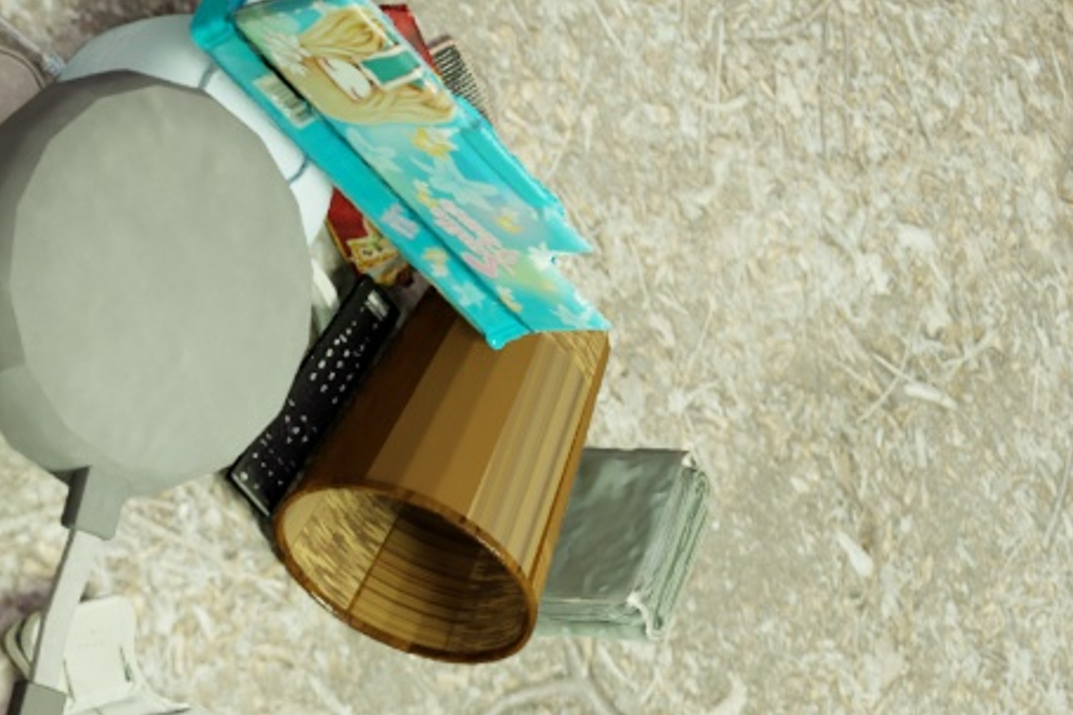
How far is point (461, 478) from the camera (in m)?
1.008
